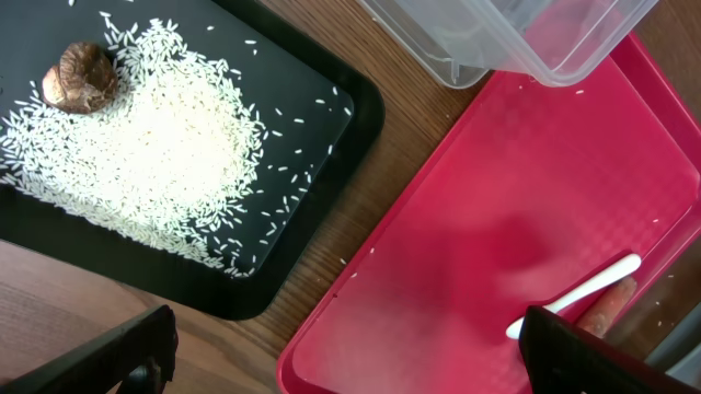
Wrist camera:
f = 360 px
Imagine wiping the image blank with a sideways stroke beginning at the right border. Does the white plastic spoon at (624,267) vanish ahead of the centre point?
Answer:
yes
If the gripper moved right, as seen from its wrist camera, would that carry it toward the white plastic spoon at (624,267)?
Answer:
yes
